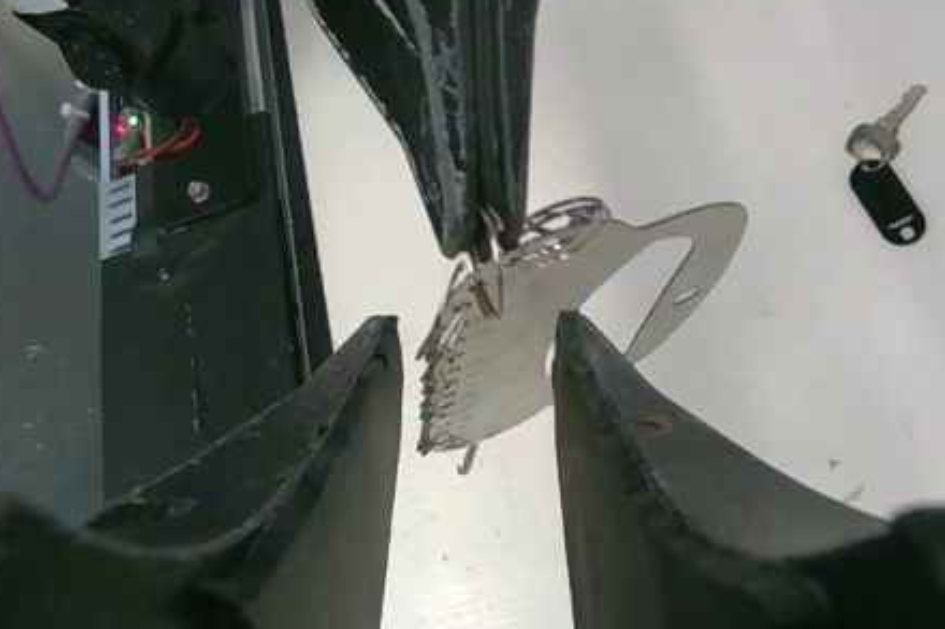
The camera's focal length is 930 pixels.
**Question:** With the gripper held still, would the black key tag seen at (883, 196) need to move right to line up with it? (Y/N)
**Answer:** N

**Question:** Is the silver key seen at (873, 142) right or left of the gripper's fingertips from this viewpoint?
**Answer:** right

